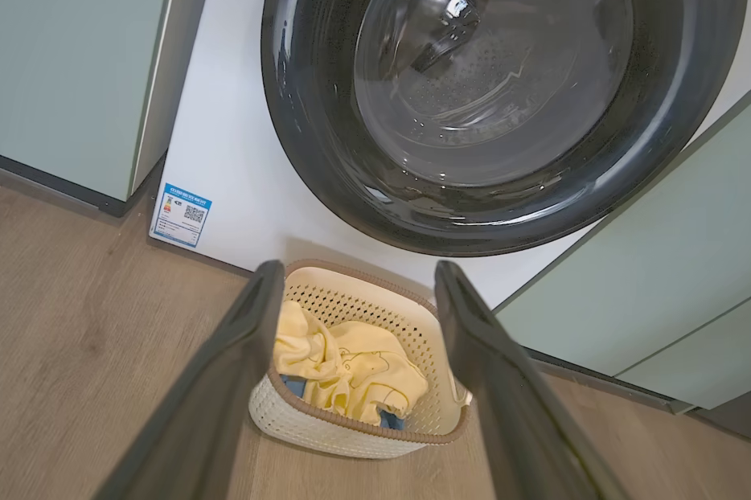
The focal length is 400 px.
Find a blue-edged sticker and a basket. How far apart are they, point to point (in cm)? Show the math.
Blue-edged sticker: pixel (182, 212), depth ≈ 58.8 cm
Basket: pixel (343, 295), depth ≈ 63.4 cm
Offset across the image ≈ 27.1 cm
Depth offset = 63.4 - 58.8 = 4.6 cm
Total distance = √(offset across the image² + depth offset²) = √(27.1² + 4.6²) = 27.5 cm
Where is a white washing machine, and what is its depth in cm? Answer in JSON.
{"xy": [450, 86], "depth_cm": 47.9}
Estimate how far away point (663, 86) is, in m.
0.429
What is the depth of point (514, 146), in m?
0.514
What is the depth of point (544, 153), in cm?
50.7
